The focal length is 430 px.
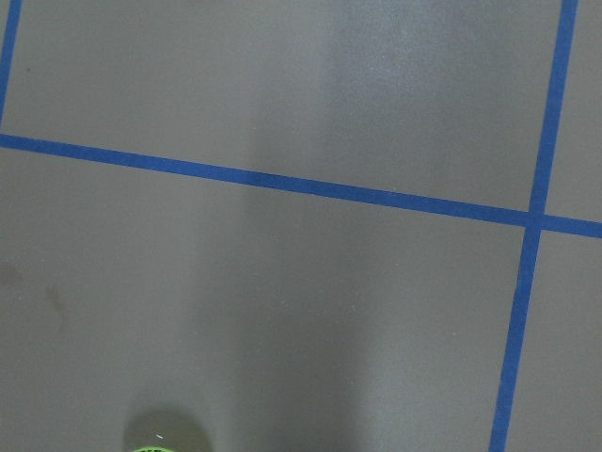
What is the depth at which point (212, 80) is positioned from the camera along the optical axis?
1.035ft

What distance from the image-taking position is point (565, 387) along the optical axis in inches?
11.24

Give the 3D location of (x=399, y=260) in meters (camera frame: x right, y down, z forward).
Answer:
(0.068, 0.025, 0.299)

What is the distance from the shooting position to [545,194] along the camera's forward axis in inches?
11.38

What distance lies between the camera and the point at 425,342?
0.296 m

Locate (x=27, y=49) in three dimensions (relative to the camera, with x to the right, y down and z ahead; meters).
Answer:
(-0.210, -0.134, 0.332)

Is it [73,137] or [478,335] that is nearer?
[478,335]

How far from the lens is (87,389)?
0.323 m

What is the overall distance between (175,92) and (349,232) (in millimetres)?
163

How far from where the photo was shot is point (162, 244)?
31.8 cm

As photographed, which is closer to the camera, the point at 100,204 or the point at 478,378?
the point at 478,378

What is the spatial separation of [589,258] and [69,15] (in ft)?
1.349

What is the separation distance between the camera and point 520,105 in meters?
0.291

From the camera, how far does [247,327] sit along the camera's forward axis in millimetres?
310

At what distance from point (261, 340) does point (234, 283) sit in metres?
0.045

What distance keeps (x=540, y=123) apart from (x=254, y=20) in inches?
8.30

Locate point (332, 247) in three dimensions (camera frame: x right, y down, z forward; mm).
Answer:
(22, 16, 304)

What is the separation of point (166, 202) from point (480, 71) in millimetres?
238

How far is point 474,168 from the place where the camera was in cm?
29.4

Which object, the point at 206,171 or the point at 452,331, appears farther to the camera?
the point at 206,171

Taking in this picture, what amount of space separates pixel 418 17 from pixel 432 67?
0.036 m
